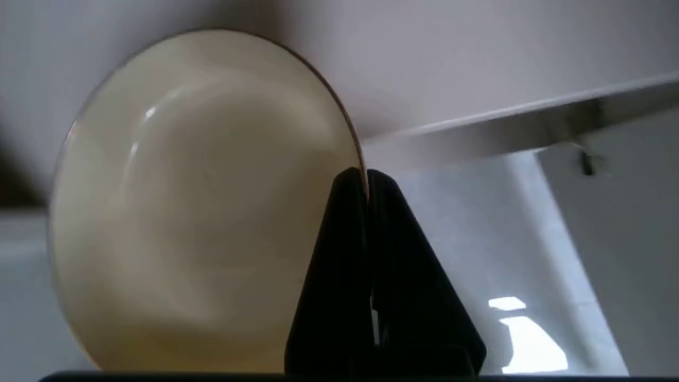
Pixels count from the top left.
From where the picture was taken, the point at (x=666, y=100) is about 0.206 m away.
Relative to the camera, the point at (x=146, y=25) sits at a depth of 0.205 m.
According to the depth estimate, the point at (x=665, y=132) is 0.210 m from the camera.
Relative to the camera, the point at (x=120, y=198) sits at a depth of 0.156 m.
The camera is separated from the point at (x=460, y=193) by 0.535 m.
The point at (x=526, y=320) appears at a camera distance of 0.520 m.
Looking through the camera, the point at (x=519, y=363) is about 0.525 m away.
